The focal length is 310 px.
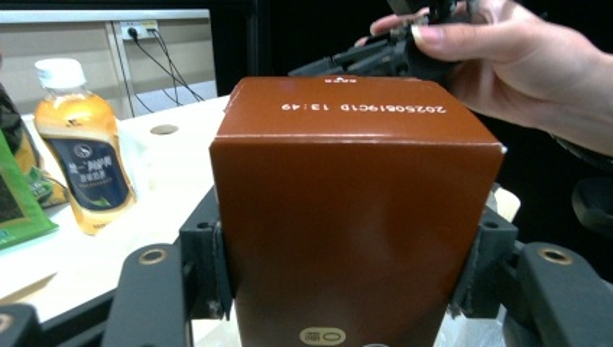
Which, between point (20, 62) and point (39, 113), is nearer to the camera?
point (39, 113)

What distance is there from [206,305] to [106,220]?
292mm

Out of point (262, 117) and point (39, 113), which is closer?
point (262, 117)

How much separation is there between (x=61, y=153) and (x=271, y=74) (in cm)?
132.3

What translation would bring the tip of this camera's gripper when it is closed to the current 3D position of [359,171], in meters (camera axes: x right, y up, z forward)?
(0.001, 0.008, -0.051)

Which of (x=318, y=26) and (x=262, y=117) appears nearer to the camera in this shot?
(x=262, y=117)

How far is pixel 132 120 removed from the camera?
581 millimetres

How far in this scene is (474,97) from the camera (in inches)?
10.07

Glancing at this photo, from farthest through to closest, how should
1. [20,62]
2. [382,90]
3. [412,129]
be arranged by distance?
[20,62]
[382,90]
[412,129]

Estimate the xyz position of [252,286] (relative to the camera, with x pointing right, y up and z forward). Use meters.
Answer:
(-0.014, -0.028, 0.079)

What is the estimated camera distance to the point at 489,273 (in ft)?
0.252

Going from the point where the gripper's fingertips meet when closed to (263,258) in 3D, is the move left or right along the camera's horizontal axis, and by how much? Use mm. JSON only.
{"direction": "left", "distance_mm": 20}

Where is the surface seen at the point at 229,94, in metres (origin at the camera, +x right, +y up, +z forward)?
(-0.376, 0.386, 1.528)

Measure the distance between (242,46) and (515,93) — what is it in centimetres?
138.0

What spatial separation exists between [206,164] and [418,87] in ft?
1.359

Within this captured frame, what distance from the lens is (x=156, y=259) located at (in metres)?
0.068

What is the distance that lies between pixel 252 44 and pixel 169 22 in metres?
0.457

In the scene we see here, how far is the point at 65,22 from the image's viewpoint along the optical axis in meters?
1.264

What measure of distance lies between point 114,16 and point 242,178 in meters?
1.470

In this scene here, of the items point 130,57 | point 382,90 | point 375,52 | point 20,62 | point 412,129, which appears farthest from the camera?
point 130,57

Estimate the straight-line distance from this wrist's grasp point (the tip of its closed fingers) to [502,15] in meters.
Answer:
0.191

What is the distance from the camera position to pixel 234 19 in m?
1.356

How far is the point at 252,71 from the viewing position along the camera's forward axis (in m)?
1.470

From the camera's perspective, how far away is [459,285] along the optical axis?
79 mm

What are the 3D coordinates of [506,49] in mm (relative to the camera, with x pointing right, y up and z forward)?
(126, 78, 195)

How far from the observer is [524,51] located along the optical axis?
0.635 feet

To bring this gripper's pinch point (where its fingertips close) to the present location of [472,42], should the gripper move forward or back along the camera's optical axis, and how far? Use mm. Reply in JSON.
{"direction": "forward", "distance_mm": 81}
